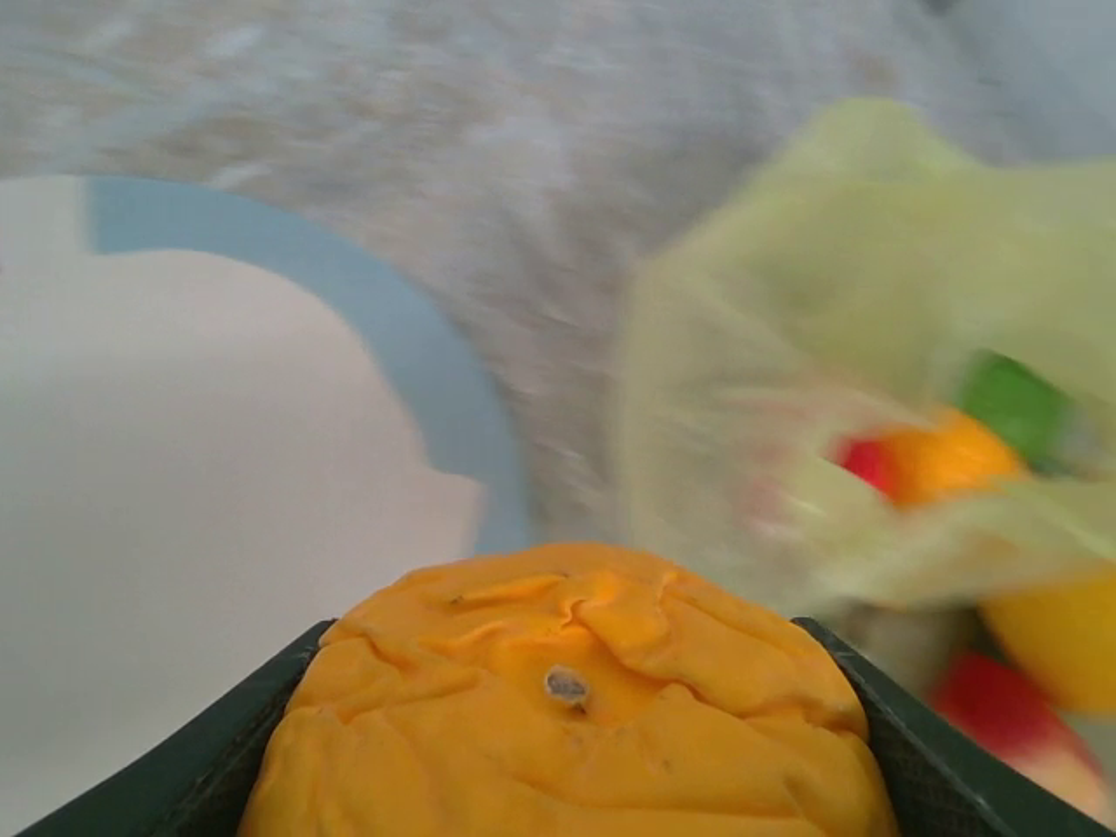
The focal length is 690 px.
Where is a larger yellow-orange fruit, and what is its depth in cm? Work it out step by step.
Position in the image: (579, 689)
Opposite edges: (297, 690), (851, 690)
Size in pixels = 851 − 297 = 554 px
Real size ≈ 5.9 cm
Depth = focal length × real size / size in pixels = 690 × 5.9 / 554 = 7.3 cm
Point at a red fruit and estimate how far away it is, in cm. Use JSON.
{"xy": [986, 698], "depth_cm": 25.7}
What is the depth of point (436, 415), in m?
0.257
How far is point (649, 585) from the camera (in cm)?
8.7
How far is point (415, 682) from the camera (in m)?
0.073
